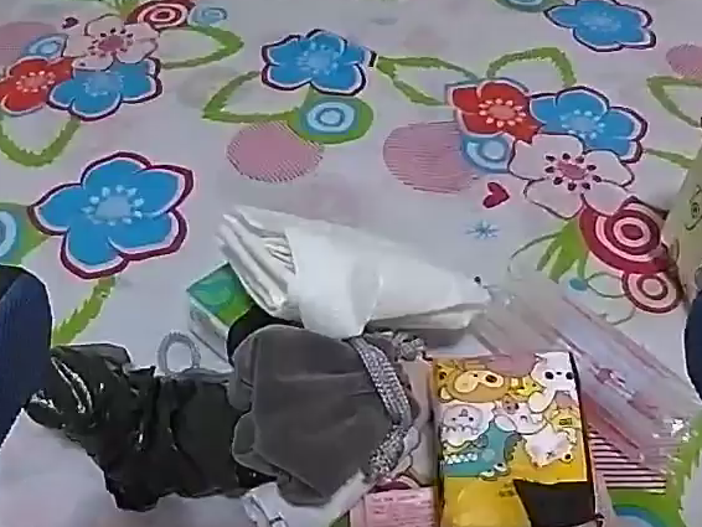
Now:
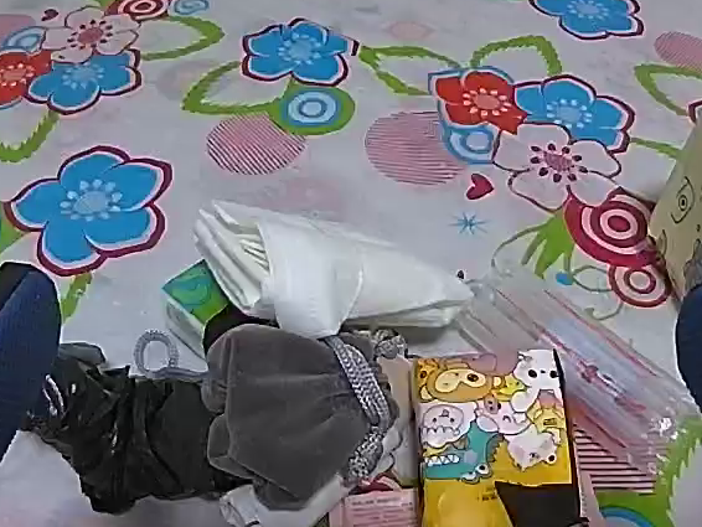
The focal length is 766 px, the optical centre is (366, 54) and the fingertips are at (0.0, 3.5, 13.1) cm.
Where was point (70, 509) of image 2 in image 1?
[94, 504]
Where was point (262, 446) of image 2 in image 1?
[287, 443]
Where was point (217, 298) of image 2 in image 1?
[241, 300]
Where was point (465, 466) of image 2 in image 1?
[484, 464]
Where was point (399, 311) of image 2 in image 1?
[420, 314]
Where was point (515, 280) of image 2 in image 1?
[530, 286]
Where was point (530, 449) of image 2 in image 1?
[546, 448]
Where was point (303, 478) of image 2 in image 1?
[327, 473]
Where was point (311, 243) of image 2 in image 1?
[333, 247]
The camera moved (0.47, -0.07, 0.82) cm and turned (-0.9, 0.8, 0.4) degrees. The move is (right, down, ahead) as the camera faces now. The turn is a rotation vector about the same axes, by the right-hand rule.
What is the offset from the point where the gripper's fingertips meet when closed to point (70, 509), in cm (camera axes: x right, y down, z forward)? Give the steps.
Match in image 1: (94, 504)
Lens distortion: too large to triangulate
Depth by eye ~ 21.6 cm
Right of the camera ~ -10.3 cm
Down from the camera ~ 15.7 cm
From the fingertips = (right, down, depth) - fingertips = (-10.3, 15.7, 21.6) - (0.0, 3.5, 13.1) = (-10.3, 12.2, 8.5) cm
Between the fingers? no
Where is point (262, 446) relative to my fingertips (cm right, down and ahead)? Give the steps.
Match in image 1: (287, 443)
Lens distortion: too large to triangulate
Depth by eye ~ 19.6 cm
Right of the camera ~ -3.0 cm
Down from the camera ~ 11.2 cm
From the fingertips = (right, down, depth) - fingertips = (-3.0, 11.2, 19.6) - (0.0, 3.5, 13.1) = (-3.0, 7.7, 6.5) cm
Between the fingers? no
